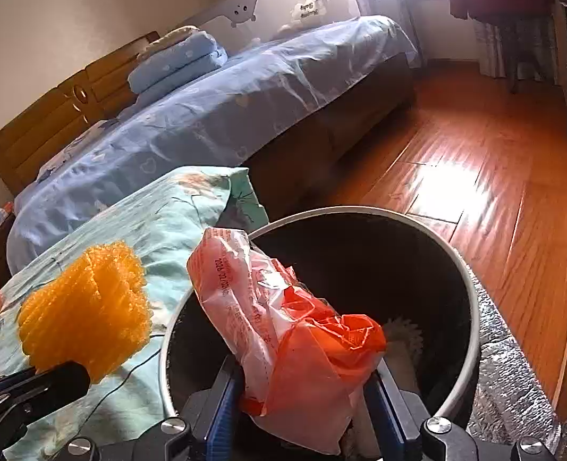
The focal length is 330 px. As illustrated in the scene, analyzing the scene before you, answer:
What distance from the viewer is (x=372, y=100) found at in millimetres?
1274

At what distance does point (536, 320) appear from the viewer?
1.692 feet

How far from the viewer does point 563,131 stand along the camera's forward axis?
99.4 cm

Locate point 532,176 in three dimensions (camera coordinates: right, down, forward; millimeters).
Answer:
(818, -217, 852)

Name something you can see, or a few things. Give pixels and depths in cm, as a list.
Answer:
- bin [467,286]: 15.5 cm
- flowered bedspread [167,212]: 33.4 cm

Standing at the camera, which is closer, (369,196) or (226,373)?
(226,373)

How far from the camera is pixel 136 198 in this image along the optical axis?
419mm

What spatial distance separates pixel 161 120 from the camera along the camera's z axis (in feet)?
2.37

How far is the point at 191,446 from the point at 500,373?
0.39 meters

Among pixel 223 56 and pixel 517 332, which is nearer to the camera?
pixel 517 332

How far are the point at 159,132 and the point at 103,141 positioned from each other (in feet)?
0.54

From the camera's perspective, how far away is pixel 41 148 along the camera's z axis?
6.402 feet

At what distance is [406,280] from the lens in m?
0.24

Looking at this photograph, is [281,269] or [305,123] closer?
[281,269]

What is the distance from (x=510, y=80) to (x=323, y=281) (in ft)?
6.71

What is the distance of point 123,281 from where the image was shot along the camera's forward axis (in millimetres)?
137

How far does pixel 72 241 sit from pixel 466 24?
246.4 centimetres

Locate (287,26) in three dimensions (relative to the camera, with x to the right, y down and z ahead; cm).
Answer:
(0.8, -128.9, 177.3)
